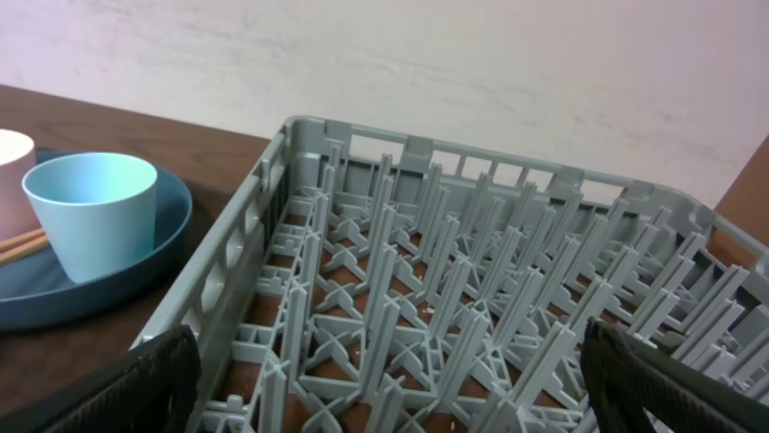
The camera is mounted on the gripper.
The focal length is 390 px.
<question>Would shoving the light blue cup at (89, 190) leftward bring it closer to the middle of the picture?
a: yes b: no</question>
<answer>b</answer>
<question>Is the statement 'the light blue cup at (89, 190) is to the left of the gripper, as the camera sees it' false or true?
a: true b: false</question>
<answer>a</answer>
